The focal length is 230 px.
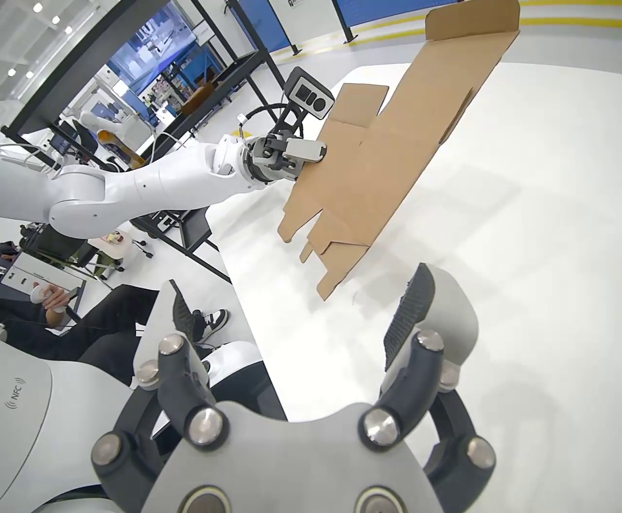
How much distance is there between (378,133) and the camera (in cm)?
19.7

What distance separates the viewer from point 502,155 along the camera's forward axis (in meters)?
0.28

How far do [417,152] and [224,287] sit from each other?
4.636 ft

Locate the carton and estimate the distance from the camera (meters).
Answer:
[383,160], 0.187 meters

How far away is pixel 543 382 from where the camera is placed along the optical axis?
0.542 feet

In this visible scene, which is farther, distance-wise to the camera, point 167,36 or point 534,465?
point 167,36

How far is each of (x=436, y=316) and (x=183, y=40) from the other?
4558mm

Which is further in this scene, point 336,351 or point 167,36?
point 167,36

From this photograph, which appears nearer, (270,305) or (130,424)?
(130,424)

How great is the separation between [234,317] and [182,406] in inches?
49.83

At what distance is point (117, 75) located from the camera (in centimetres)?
281.5

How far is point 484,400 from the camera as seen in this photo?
0.18 m

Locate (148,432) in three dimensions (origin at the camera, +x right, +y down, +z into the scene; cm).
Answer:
(-4.7, 5.3, 7.1)

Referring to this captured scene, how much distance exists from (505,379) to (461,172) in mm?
248

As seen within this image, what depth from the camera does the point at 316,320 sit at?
30.1 cm

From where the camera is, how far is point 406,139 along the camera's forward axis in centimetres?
17.3

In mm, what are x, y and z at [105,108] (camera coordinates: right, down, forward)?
(-2525, -1960, 2826)

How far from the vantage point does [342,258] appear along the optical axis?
20.2 centimetres
